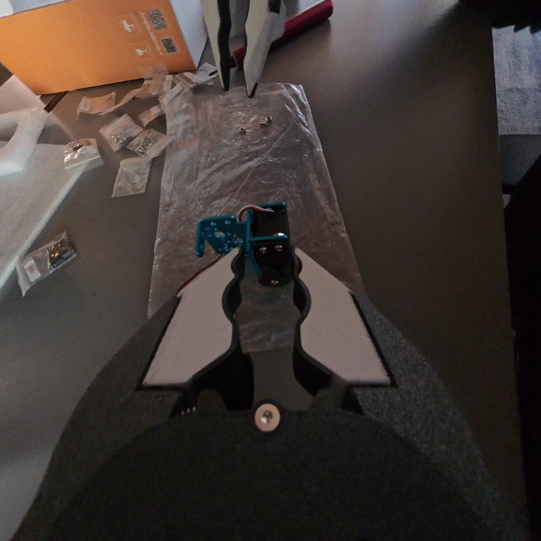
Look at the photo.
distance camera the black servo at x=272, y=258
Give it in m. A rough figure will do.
Its depth is about 0.14 meters.

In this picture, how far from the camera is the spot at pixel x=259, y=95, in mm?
Somewhere near 282 millimeters.

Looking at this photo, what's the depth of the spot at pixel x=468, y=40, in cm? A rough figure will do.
It's 26 centimeters away.

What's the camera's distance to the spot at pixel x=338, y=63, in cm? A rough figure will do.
Roughly 28 centimeters from the viewpoint.

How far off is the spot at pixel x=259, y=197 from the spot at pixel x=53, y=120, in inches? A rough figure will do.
The distance is about 14 inches.

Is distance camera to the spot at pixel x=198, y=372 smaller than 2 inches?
Nope.

